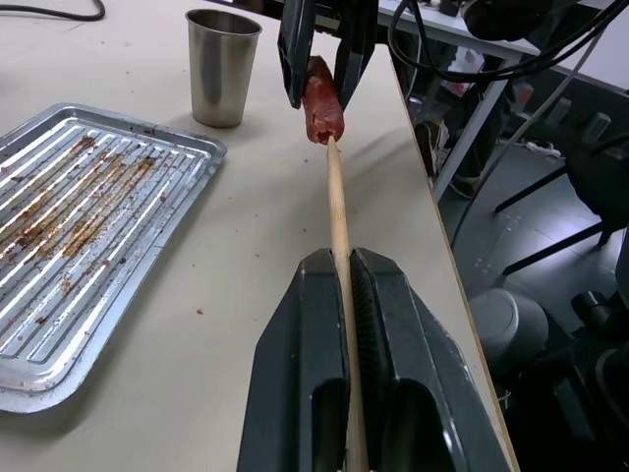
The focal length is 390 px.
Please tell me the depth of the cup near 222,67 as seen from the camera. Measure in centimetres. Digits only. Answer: 31.4
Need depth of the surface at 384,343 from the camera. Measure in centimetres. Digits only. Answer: 6.4
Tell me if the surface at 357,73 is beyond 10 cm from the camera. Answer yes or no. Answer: Yes
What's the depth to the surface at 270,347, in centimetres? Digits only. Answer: 6.7
